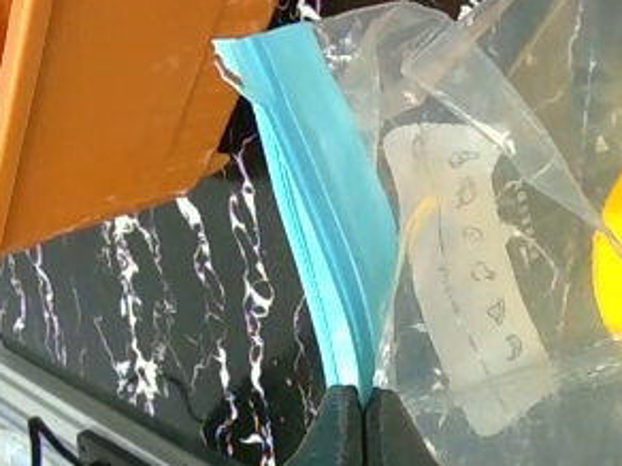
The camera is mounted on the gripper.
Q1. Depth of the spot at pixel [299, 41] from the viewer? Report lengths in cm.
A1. around 14.9 cm

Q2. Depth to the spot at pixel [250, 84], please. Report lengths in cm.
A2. around 14.4 cm

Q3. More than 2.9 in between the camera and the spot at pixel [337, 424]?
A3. yes

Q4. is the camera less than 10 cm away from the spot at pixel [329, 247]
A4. no

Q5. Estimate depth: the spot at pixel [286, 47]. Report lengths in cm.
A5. around 14.7 cm

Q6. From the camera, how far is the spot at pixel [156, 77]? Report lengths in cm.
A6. around 39.5 cm

